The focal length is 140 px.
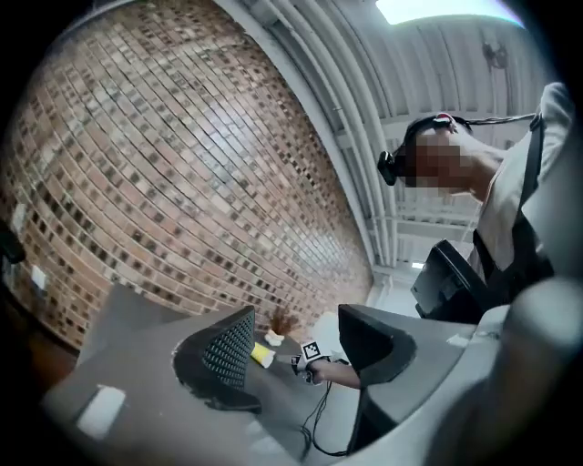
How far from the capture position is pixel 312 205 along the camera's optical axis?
119.5cm

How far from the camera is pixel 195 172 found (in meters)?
0.554

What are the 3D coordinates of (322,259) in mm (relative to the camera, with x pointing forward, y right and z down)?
(1395, 275, 267)

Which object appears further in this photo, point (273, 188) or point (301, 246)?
point (301, 246)

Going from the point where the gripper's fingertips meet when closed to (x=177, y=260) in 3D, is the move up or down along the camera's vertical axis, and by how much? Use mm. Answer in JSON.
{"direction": "down", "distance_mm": 77}

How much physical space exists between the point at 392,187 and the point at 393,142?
571mm

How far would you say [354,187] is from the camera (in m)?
1.827

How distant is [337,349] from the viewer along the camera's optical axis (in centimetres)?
57.1

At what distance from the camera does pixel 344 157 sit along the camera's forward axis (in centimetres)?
157.0

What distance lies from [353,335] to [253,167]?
88.8 cm

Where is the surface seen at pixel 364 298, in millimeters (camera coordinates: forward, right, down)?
(2992, 1703, 1596)

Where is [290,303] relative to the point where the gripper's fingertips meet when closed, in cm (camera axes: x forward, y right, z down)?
(102.4, -5.4, 55.8)

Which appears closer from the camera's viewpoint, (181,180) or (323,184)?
(181,180)

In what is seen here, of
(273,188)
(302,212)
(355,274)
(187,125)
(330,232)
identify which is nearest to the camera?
(187,125)

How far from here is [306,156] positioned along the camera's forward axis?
1069 mm

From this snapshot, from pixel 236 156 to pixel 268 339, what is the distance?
111.1 cm

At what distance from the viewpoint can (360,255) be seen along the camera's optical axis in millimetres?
2239

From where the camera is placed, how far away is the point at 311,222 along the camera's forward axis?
3.956ft

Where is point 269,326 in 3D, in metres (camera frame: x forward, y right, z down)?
(0.993, -0.214, 0.755)

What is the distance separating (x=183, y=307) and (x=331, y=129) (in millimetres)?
1979

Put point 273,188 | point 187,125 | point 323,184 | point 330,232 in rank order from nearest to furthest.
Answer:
point 187,125, point 273,188, point 323,184, point 330,232

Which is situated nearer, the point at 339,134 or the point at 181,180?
the point at 181,180

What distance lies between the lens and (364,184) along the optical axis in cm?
151.8

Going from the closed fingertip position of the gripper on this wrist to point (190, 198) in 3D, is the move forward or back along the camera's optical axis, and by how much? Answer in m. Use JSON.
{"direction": "forward", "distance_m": 0.452}

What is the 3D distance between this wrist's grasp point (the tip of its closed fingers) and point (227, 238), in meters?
0.720

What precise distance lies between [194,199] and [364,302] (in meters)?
3.865

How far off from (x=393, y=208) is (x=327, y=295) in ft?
4.630
